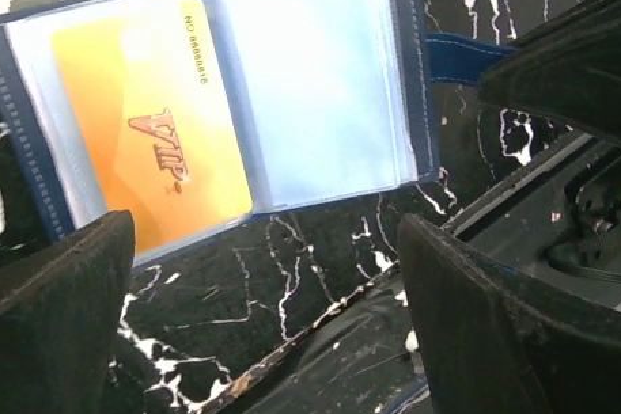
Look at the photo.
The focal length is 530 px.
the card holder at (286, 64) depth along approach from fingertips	7.4 centimeters
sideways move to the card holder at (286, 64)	0.7 centimeters to the right
